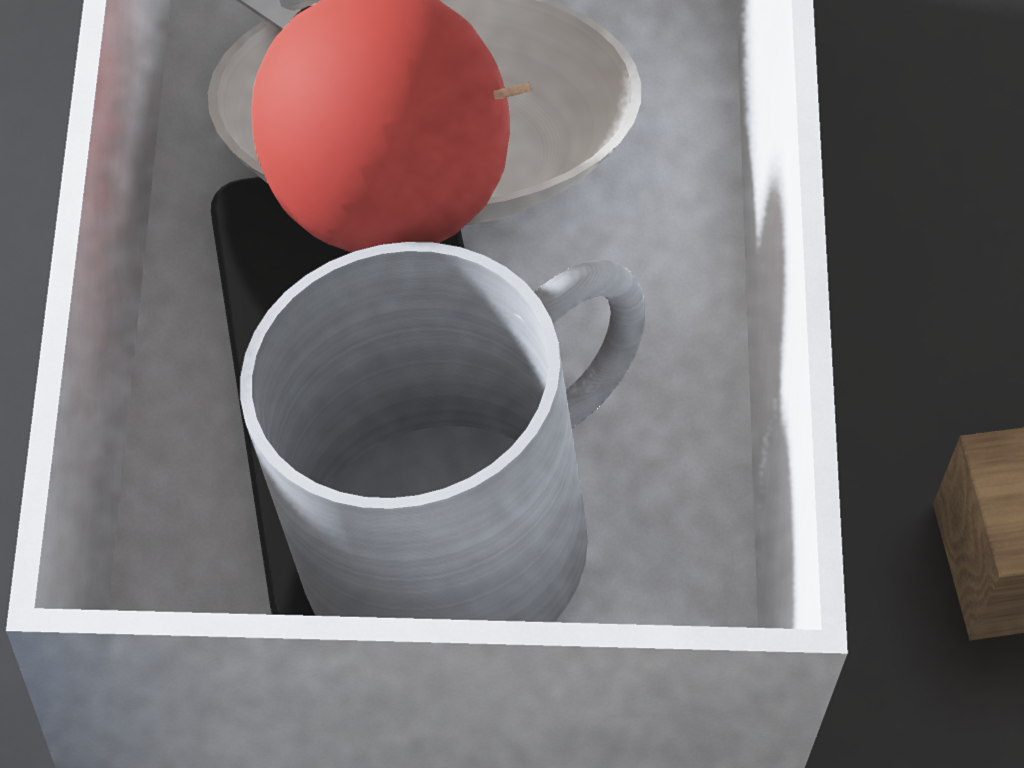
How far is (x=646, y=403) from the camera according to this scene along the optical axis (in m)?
0.765

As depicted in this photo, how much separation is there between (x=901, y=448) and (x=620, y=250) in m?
0.108

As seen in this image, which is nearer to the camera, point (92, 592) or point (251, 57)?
point (92, 592)

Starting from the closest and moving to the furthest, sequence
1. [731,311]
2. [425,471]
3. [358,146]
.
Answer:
[358,146], [425,471], [731,311]

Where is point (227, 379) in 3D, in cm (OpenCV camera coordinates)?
(-8.6, -0.1, 76.5)

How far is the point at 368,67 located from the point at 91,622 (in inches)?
6.46

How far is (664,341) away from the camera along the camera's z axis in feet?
2.546

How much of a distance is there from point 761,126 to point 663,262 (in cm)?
5.8

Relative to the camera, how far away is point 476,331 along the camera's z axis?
0.696 metres

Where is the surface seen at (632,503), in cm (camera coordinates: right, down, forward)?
(3.6, 3.6, 74.9)

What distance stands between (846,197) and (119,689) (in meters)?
0.305

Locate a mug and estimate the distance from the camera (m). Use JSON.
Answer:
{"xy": [427, 415], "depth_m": 0.737}

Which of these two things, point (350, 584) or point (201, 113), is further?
point (201, 113)

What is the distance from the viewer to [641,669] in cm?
61.1

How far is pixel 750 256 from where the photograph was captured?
0.777 m

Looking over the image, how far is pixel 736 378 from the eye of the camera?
770 millimetres

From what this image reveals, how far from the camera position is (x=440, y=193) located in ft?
2.192

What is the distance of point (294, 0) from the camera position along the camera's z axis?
836 millimetres
